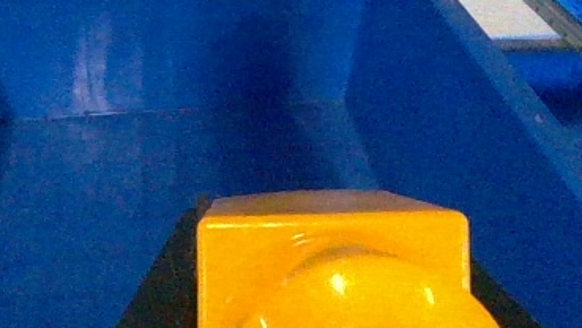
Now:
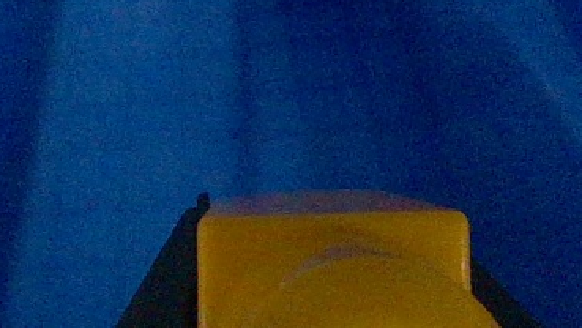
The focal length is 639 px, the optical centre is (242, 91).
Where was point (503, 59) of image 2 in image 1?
[323, 167]
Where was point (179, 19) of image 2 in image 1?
[100, 141]
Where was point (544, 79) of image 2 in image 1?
[349, 180]
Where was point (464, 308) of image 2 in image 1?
on the gripper
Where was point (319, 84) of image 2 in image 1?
[197, 184]
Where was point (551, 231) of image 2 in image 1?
hidden
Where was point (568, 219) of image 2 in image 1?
hidden
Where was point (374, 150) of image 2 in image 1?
hidden
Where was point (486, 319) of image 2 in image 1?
on the gripper
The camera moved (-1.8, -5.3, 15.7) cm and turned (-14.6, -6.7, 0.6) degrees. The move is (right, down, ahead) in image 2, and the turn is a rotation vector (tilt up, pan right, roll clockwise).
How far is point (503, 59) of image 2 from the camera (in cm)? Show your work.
Same point in image 1: (323, 167)
Lens distortion: small
With the camera's turn undone = (323, 167) rotated by (14.6, 6.7, -0.6) degrees = (401, 2)
Shift in x = 401 − 503 = -102 px
Pixels from centre = 401 − 242 = 159 px
Depth = (focal length × move right − pixels from centre × move ahead) ÷ shift = (639 × (-1.8) − 159 × 15.7) ÷ (-102) = (-1150.2 − 2496.3) ÷ (-102) = -3646.5 ÷ (-102) = 35.8 cm
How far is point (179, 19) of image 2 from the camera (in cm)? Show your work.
Same point in image 1: (100, 141)
Lens distortion: small
With the camera's turn undone = (100, 141) rotated by (14.6, 6.7, -0.6) degrees = (176, -22)
Shift in y = -22 − 19 = -41 px
Pixels from centre = -22 − 91 = -113 px
Depth = (focal length × move down − pixels from centre × move ahead) ÷ shift = (639 × (-5.3) − (-113) × 15.7) ÷ (-41) = (-3386.7 − (-1774.1)) ÷ (-41) = -1612.6 ÷ (-41) = 39.3 cm
